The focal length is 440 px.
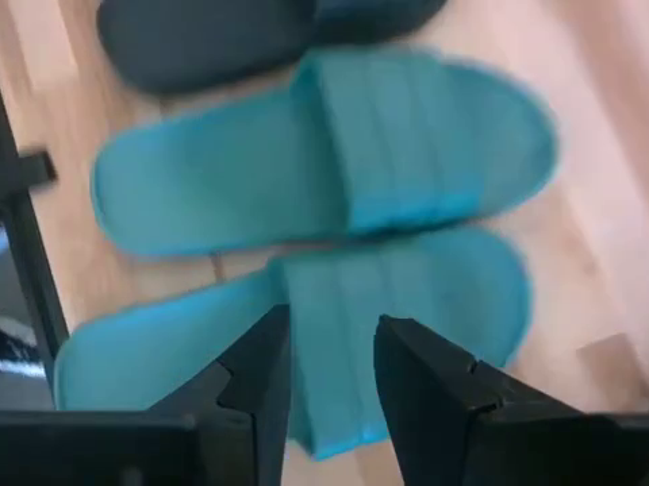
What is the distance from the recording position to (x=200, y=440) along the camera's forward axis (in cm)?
3.5

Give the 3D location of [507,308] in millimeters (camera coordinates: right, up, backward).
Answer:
(98, -35, -242)

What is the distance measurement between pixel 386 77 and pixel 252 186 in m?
0.092

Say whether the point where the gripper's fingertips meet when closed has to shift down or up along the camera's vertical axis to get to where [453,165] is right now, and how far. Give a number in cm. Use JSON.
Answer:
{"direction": "up", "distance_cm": 5.9}

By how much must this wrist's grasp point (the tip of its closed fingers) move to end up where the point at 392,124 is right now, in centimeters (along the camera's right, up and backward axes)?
(3.1, 7.8, -11.4)

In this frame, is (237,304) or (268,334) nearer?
(268,334)

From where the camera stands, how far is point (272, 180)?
248 millimetres

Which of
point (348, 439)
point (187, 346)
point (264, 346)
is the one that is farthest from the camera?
point (187, 346)

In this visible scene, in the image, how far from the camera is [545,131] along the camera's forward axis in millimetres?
254

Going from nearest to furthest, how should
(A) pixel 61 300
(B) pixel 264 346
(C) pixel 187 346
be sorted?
(B) pixel 264 346
(C) pixel 187 346
(A) pixel 61 300

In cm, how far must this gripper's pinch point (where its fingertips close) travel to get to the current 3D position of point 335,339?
10.7

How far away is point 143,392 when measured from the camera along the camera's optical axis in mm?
236

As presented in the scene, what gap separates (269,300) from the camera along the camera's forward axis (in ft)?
0.811

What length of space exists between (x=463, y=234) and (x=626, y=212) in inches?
4.87

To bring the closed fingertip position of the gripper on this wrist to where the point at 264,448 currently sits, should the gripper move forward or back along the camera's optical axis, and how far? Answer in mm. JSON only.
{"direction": "back", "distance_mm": 45}

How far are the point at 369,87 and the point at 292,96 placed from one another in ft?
0.163

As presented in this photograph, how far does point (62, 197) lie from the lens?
0.277m

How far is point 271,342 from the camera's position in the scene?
0.268 feet

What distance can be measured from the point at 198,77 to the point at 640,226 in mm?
289

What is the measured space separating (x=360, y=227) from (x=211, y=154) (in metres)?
0.097

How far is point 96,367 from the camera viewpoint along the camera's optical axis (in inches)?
9.26

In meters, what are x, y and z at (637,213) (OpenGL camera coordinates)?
(0.196, 0.018, -0.289)

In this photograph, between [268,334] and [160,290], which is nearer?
[268,334]

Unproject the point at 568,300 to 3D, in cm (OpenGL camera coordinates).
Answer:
(15.1, -3.6, -28.3)

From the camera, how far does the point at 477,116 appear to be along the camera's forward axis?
246 mm

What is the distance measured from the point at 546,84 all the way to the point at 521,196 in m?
0.094

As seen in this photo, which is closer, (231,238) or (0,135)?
(231,238)
